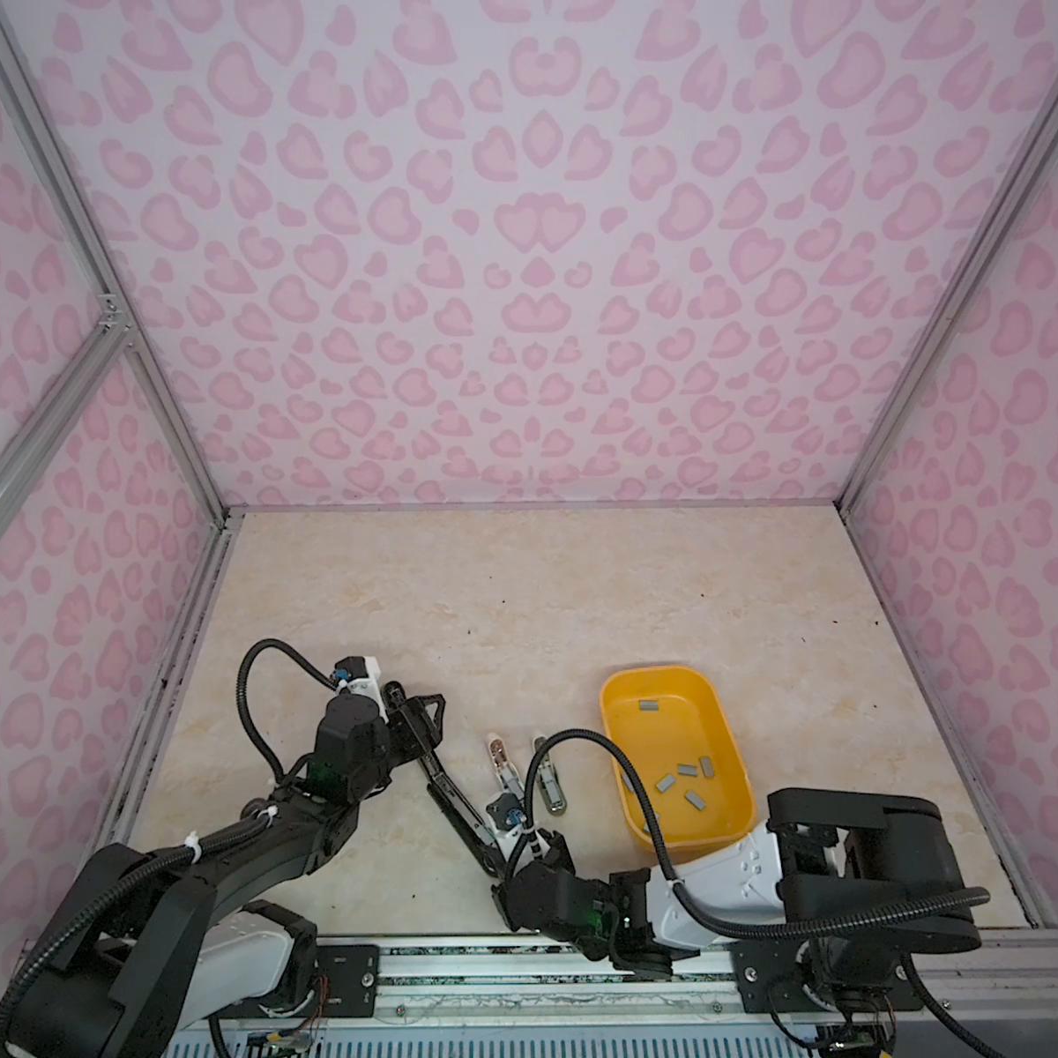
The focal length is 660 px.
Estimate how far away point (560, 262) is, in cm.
93.3
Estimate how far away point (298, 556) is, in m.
1.172
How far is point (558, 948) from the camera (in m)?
0.782
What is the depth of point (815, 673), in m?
1.009
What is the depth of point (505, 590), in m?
1.114
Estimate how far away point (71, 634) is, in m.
0.875
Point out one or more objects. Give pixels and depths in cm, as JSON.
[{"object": "pink mini stapler", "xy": [494, 742], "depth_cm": 86.9}]
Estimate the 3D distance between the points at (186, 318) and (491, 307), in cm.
45.2
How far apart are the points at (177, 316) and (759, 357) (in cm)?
89.0
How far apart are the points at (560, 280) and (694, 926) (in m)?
0.818
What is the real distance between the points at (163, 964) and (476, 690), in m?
0.605
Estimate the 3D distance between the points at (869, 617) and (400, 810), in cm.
79.6
